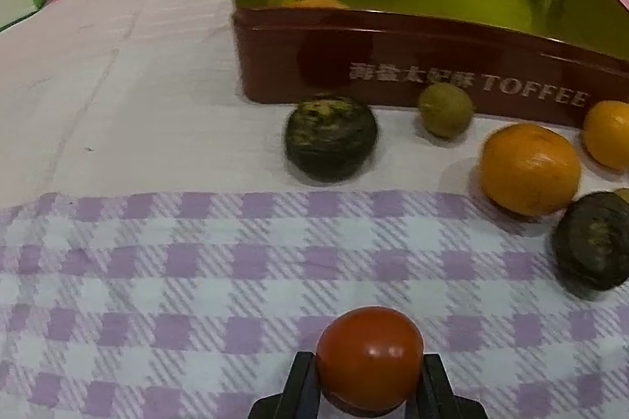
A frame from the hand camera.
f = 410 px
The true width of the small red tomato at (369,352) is 30 millimetres.
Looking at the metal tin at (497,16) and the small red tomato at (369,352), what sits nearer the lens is the small red tomato.
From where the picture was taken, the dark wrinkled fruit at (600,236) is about 136 millimetres away.
